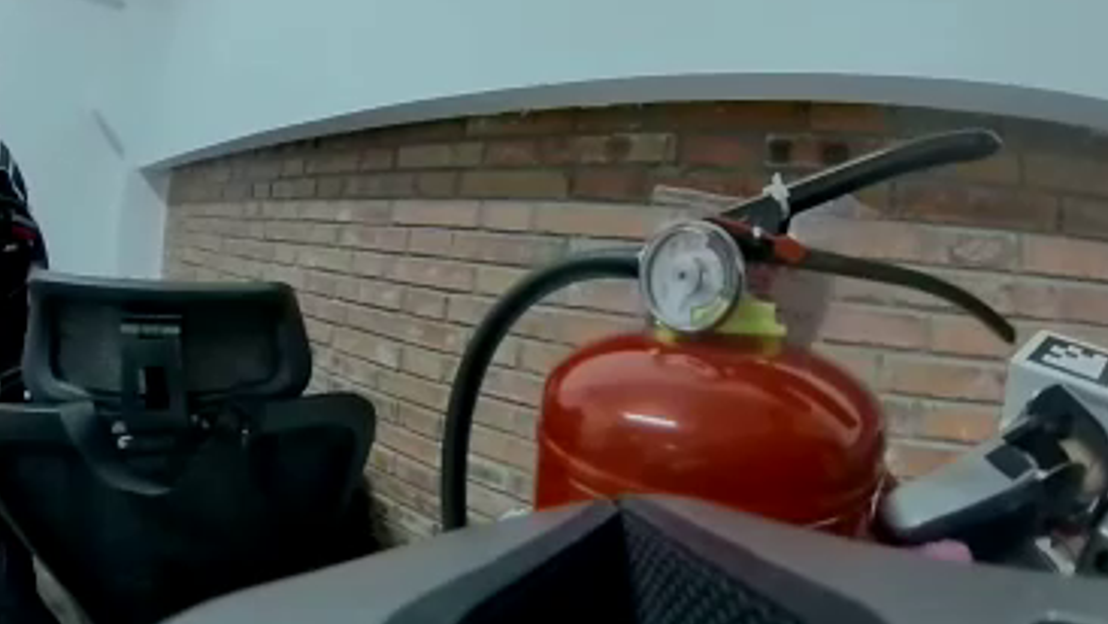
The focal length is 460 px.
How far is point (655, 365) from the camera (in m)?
0.140
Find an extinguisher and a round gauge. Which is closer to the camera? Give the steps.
Extinguisher: at (715, 407), depth ≈ 12.4 cm
Round gauge: at (694, 268), depth ≈ 14.8 cm
Comparison: 12.4 < 14.8
Closer: extinguisher
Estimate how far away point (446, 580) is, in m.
0.069
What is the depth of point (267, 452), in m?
0.452
